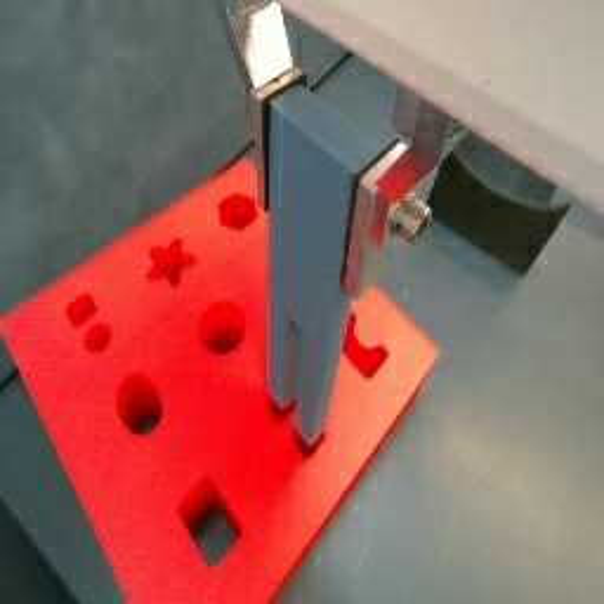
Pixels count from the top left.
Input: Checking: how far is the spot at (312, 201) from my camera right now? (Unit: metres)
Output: 0.13 m, roughly.
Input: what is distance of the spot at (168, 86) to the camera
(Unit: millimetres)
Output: Roughly 381 mm from the viewpoint.
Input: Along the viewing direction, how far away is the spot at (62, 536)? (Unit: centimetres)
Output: It's roughly 25 cm from the lens.
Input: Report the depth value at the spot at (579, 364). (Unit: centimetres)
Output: Maybe 35 cm.
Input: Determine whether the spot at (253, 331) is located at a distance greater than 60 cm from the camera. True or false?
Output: false
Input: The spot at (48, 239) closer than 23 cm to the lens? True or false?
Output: false
